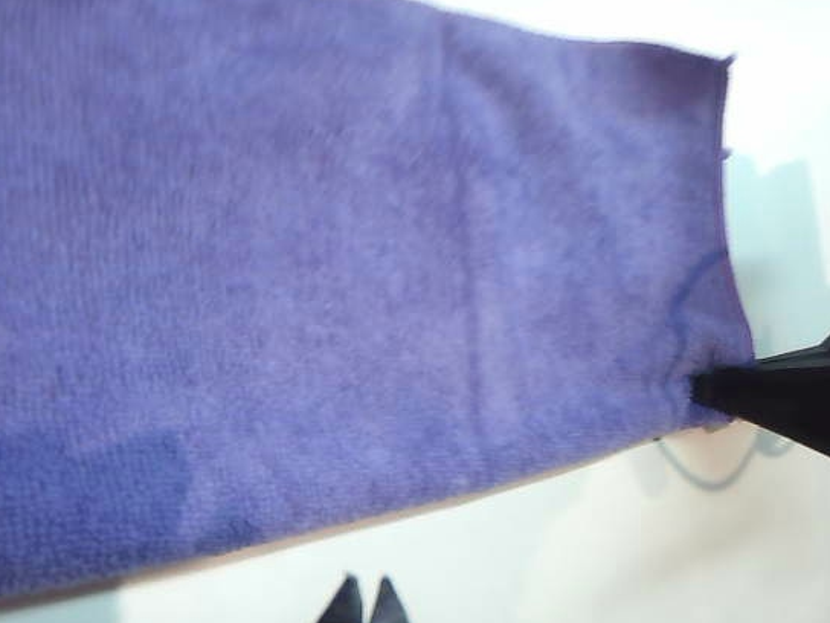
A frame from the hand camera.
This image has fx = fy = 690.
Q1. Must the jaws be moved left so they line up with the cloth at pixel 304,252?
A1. yes

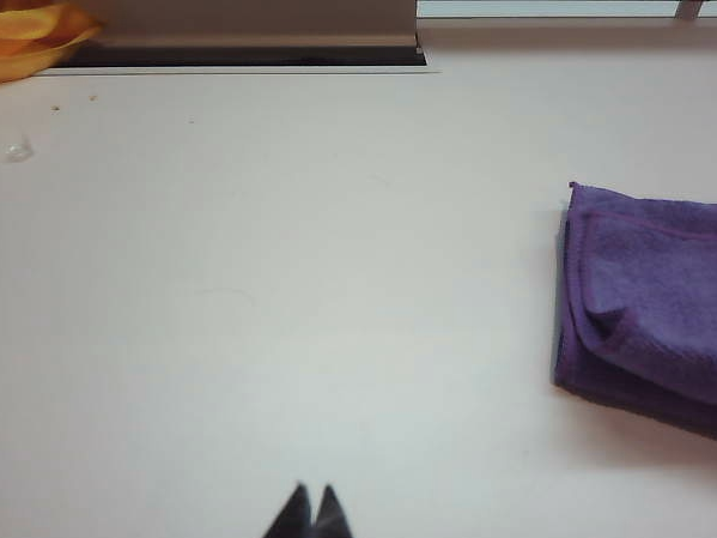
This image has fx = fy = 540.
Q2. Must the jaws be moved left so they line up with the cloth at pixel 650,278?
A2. no

